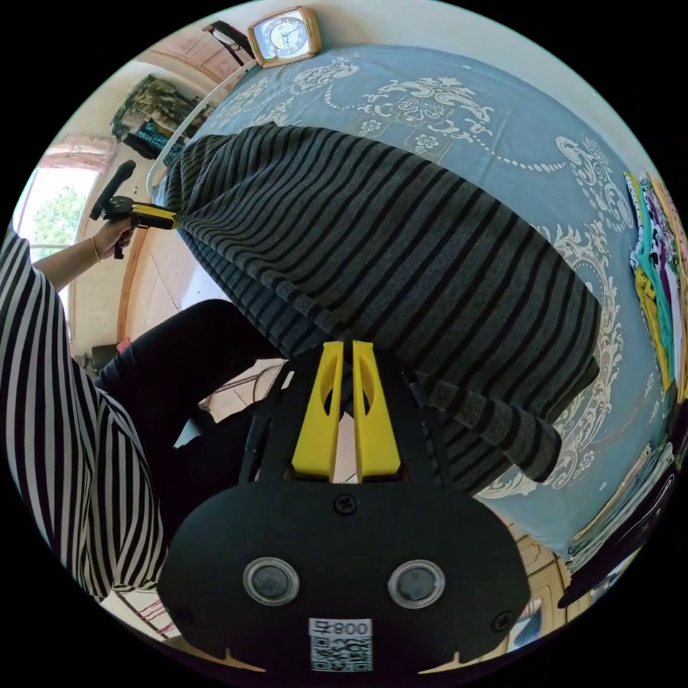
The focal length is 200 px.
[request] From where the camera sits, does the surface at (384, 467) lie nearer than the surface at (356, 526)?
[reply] no
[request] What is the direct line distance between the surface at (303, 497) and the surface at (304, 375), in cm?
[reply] 5.5
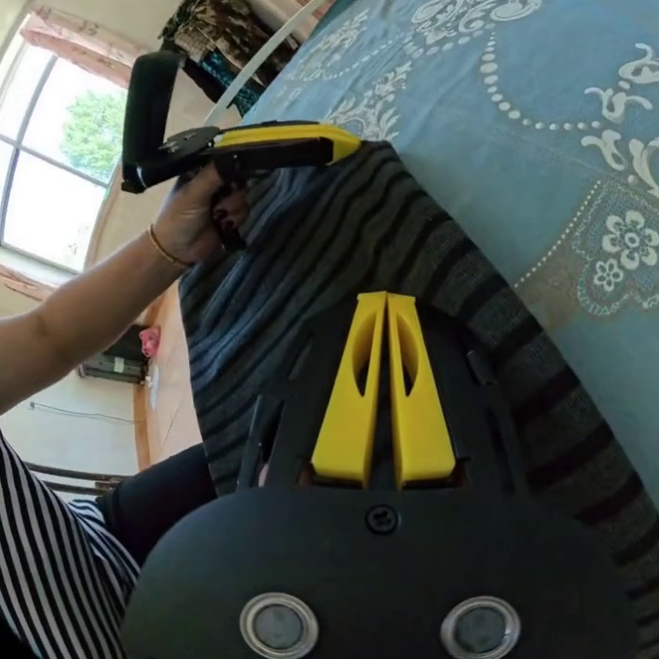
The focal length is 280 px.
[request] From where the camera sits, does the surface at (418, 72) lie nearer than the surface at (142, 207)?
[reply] yes
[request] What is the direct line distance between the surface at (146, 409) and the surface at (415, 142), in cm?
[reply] 428.3
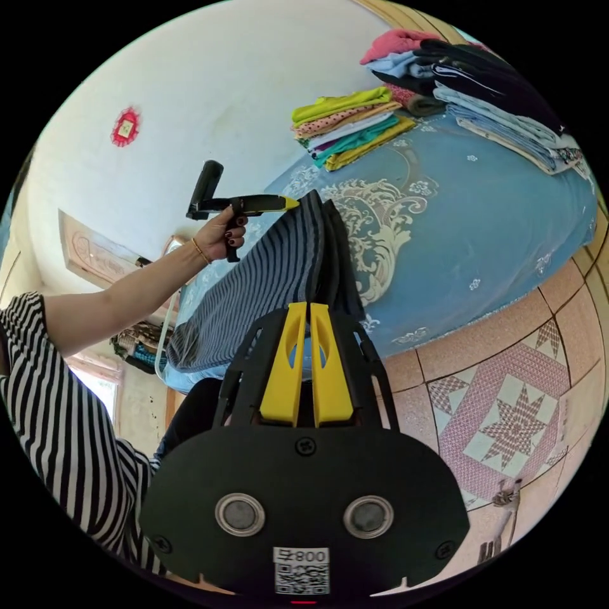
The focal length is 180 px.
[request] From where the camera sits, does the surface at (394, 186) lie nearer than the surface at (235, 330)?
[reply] yes
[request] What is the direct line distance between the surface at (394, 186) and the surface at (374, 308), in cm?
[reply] 31.5
